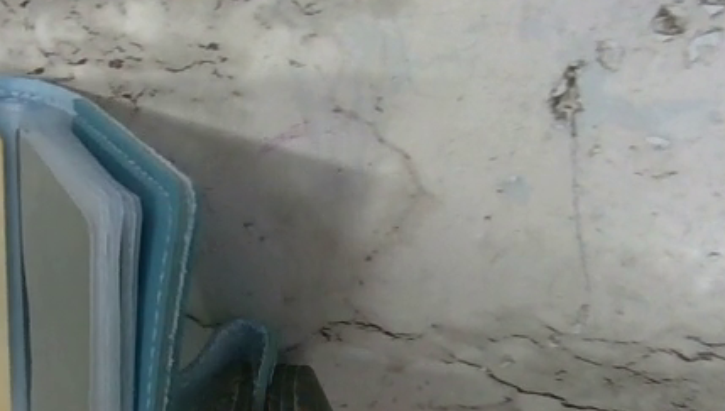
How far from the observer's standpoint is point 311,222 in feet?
0.457

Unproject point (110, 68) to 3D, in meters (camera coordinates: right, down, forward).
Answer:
(-0.050, -0.027, 0.145)

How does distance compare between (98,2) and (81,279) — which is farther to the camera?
(98,2)

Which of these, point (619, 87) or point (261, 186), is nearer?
point (619, 87)

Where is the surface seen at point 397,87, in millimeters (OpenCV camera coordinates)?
(6, -20, 128)

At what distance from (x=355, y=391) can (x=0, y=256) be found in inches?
3.12

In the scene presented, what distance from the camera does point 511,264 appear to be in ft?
0.425

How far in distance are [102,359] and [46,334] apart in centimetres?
2.8

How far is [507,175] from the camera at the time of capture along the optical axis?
0.126 m

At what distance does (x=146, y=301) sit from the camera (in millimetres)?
115

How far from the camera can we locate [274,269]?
14.4cm

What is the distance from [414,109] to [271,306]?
0.049m

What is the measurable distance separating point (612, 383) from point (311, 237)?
60 mm

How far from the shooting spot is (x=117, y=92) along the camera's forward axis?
0.146 m

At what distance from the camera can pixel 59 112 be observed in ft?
0.473

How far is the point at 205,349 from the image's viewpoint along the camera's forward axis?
0.149 metres

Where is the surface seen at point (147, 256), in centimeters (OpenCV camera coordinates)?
(-3.4, 0.8, 11.4)

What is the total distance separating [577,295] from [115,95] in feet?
0.313

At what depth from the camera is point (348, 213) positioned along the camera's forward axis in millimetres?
136

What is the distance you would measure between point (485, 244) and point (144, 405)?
0.065 m

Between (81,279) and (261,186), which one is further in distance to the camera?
(261,186)
